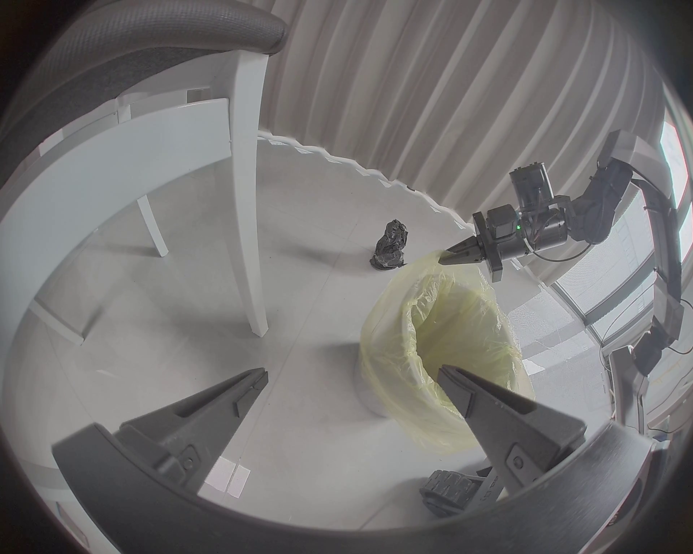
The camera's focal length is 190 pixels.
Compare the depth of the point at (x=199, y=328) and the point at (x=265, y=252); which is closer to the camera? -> The point at (x=199, y=328).
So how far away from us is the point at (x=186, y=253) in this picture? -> About 420 mm from the camera.
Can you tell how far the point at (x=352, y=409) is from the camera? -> Approximately 338 mm.
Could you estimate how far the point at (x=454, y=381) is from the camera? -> Estimated at 77 mm.
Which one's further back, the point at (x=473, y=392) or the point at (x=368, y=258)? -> Farther: the point at (x=368, y=258)
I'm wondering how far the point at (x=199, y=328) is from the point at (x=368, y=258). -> Straight line: 509 mm.
